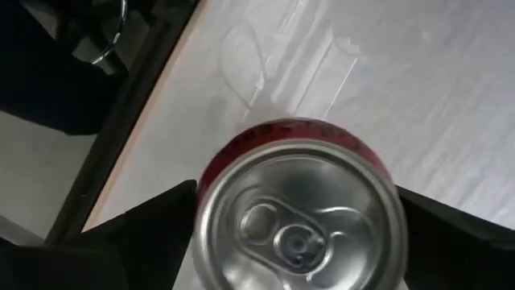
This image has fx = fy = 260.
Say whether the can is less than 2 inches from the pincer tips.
Yes.
